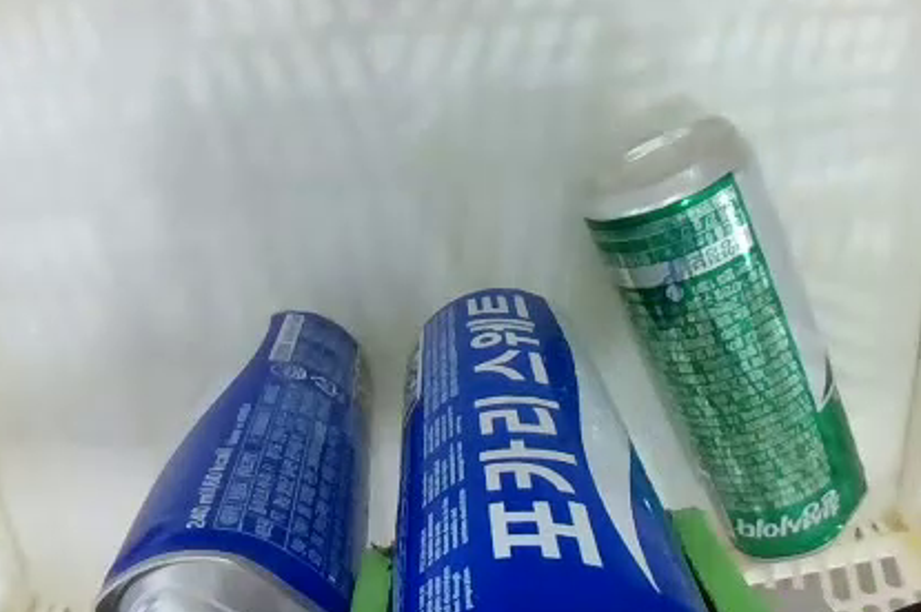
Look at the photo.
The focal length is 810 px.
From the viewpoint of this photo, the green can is 9 inches away.
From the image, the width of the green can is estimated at 2 inches.
